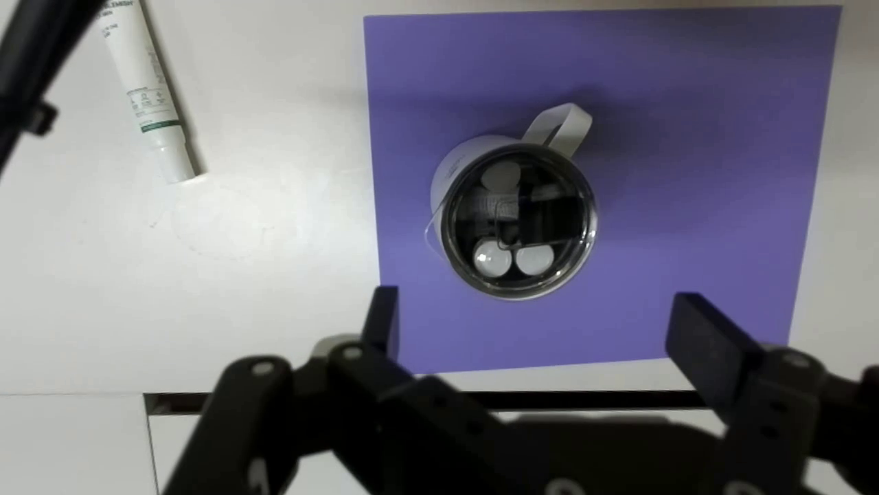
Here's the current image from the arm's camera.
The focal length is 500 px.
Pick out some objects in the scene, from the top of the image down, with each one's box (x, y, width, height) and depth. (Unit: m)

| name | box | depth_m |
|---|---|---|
| white tube | [98, 0, 96, 184] | 0.304 |
| purple paper sheet | [365, 6, 476, 367] | 0.372 |
| white mug | [425, 103, 172, 197] | 0.281 |

